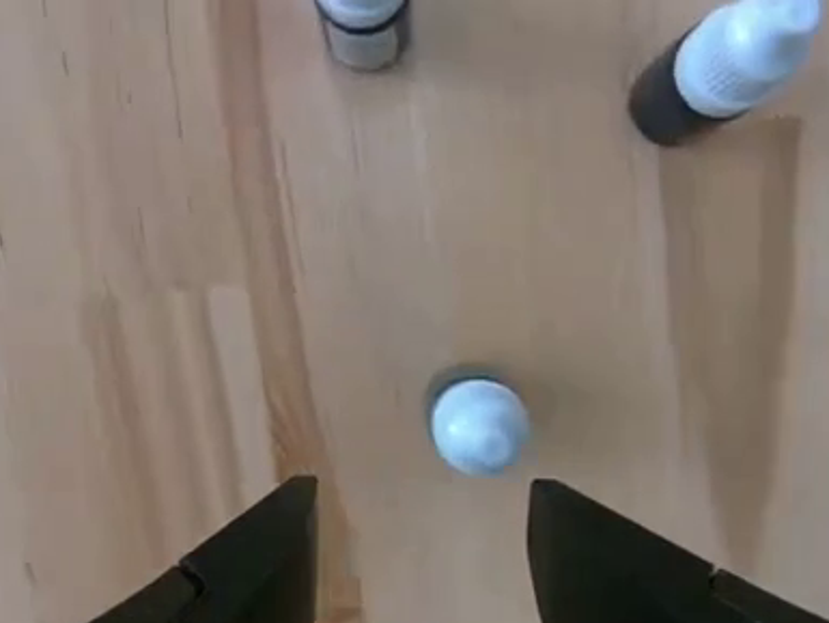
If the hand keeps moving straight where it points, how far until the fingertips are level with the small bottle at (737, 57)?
2.7 centimetres more.
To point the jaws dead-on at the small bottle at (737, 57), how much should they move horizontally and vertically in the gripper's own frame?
You'd move 4.9 centimetres right and 6.8 centimetres up.
